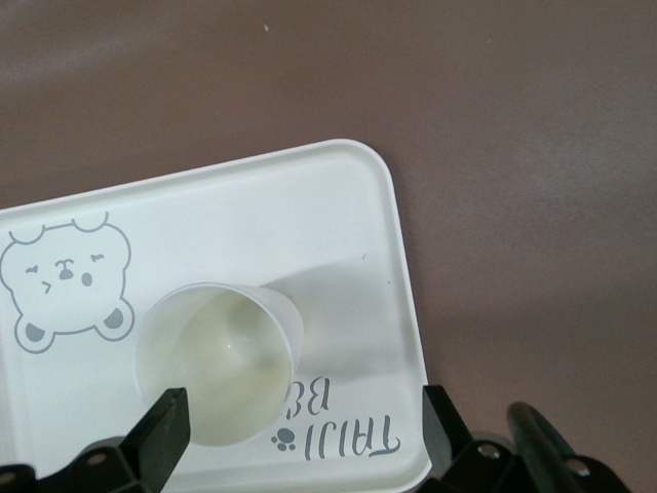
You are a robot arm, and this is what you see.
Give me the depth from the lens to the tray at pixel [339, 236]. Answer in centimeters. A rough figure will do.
Roughly 26 centimeters.
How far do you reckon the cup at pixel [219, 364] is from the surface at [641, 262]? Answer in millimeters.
Just about 268 millimeters.
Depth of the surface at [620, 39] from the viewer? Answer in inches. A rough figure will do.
About 9 inches.
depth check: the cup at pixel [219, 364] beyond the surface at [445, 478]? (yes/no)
Yes.
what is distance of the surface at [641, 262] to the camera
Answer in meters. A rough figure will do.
0.24 meters, roughly.
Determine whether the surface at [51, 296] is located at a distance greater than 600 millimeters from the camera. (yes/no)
No.
